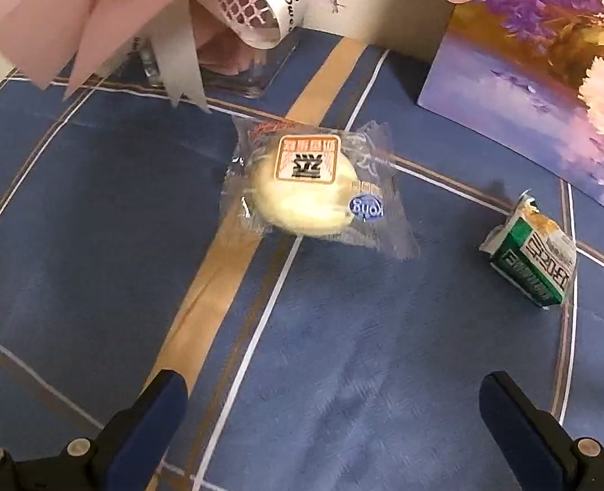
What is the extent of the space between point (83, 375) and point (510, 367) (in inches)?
9.88

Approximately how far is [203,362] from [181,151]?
0.142 metres

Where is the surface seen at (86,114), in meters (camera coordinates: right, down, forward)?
(-0.189, -0.117, 0.244)

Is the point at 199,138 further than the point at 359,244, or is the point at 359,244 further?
the point at 199,138

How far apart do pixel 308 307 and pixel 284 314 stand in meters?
0.014

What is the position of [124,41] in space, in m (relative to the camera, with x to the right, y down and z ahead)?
(-0.072, -0.082, 0.107)

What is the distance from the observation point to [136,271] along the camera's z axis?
18.6 centimetres

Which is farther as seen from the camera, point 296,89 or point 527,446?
point 296,89

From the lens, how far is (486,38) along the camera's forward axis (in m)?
0.195

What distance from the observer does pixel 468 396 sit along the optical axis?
164 millimetres

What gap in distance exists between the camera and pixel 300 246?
199mm

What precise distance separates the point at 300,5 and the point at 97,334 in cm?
20.1

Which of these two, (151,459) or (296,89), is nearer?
(151,459)

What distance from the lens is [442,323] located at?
18.2 cm

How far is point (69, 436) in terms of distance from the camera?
5.49 inches

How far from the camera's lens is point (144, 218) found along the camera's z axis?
7.94 inches

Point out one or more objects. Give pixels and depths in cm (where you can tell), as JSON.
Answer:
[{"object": "blue checked tablecloth", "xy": [333, 339], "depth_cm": 17.6}, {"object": "clear wrapper", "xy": [313, 189]}, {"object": "green-and-white snack packet", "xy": [536, 254], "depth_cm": 17.5}]

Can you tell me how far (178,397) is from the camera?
96mm
